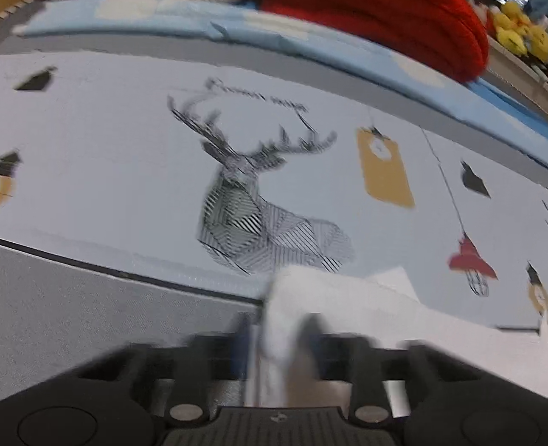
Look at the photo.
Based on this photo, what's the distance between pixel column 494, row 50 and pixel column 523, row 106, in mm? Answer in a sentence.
I'd say 357 mm.
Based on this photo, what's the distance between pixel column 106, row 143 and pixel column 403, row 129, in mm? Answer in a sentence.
I'd say 372 mm.
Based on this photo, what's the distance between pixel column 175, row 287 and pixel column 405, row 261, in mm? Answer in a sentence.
I'd say 192 mm.
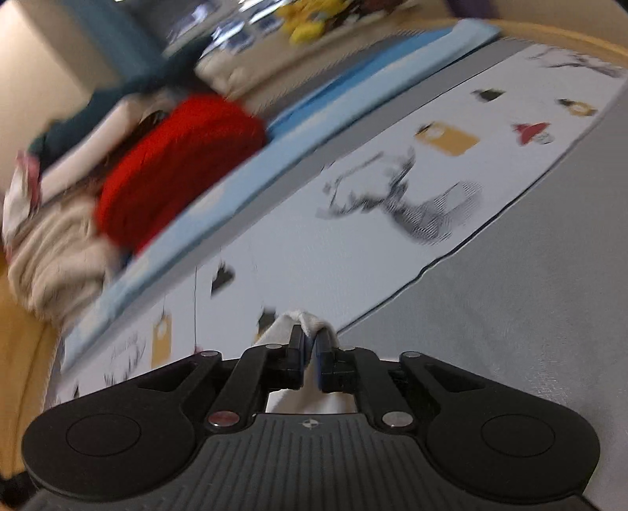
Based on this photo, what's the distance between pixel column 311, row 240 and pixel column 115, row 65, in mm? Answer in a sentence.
I'd say 1827 mm.
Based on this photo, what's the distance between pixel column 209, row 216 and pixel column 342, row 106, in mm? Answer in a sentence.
I'd say 416 mm.
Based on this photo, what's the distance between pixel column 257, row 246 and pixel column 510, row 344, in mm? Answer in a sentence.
I'd say 407 mm.
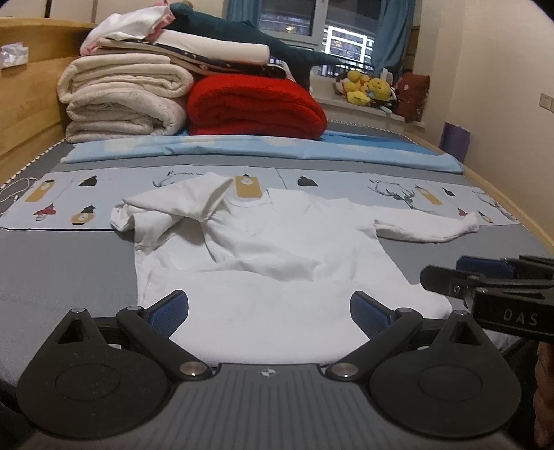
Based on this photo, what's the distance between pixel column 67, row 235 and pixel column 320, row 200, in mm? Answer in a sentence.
I'd say 568 mm.
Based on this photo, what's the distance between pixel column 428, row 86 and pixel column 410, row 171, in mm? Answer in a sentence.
I'd say 990 mm.
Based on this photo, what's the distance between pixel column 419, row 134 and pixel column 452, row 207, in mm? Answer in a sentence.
I'd say 1172 mm.
